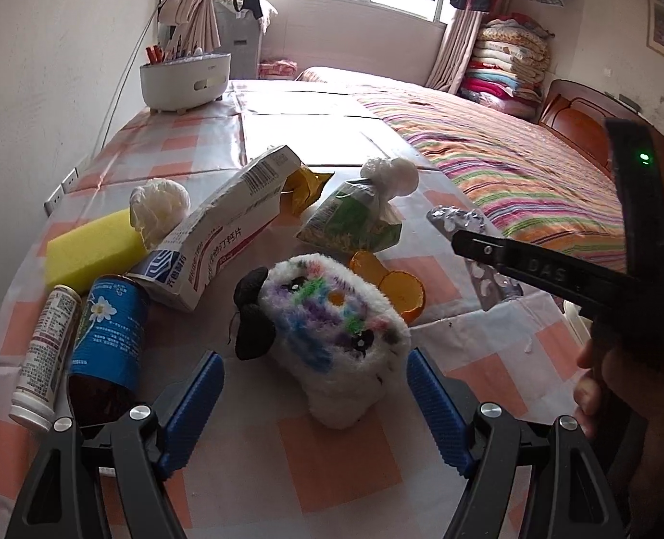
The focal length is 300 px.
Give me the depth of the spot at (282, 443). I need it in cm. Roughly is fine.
14 centimetres.
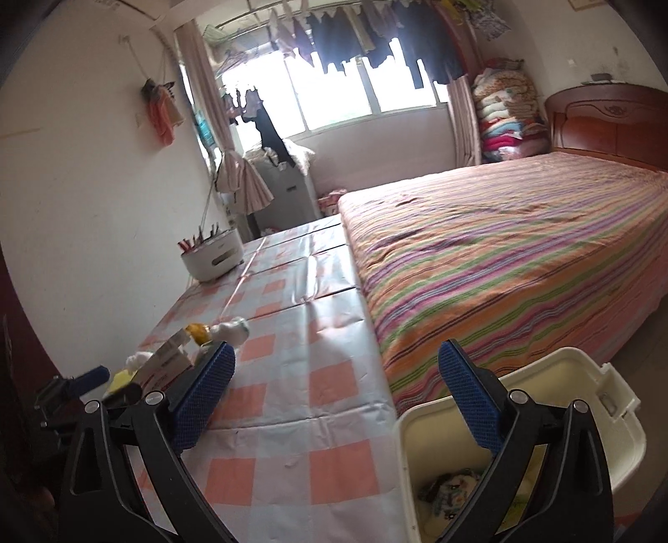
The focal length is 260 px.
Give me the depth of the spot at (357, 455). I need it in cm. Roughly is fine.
18 centimetres.
